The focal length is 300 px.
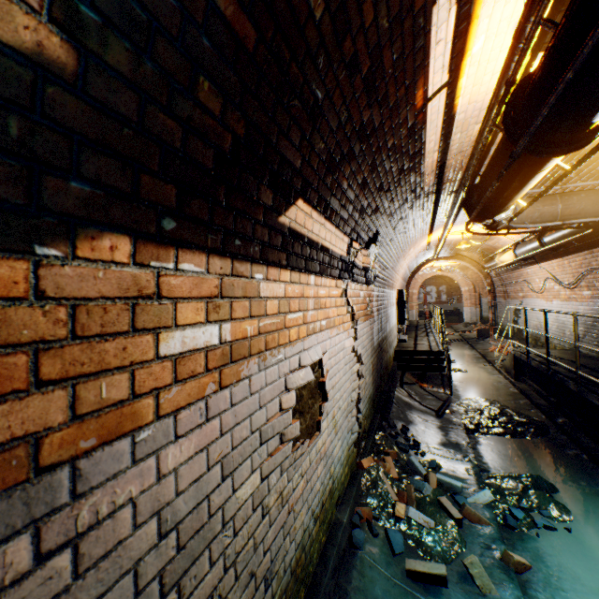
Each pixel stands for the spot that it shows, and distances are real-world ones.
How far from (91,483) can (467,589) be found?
328 cm

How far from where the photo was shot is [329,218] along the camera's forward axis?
2.45 m

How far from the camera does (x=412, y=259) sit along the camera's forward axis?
1239 centimetres

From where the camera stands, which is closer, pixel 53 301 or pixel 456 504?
pixel 53 301

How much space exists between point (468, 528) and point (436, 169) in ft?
15.4

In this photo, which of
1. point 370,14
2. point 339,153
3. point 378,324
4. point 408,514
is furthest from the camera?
point 378,324

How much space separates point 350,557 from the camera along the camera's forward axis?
2494 mm

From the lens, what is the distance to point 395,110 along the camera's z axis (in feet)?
8.38

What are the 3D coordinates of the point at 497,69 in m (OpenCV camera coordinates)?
(1.93, -2.24, 2.91)

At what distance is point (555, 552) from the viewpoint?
2.99 meters

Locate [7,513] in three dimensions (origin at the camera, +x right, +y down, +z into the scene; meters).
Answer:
(-0.57, 0.42, 0.58)

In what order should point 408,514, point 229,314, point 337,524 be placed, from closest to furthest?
point 229,314, point 337,524, point 408,514

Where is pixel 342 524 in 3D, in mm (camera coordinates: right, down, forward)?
(363, 1917, 2551)

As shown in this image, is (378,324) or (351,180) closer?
(351,180)

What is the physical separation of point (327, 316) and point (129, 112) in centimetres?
206

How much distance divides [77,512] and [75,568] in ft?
0.41

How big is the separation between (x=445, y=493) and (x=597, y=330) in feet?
20.3

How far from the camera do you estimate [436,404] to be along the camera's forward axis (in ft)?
22.3

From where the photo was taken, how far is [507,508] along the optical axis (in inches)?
136

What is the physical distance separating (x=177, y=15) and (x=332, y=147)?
4.42 ft

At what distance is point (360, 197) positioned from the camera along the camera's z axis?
9.99ft

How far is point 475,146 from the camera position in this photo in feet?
11.4
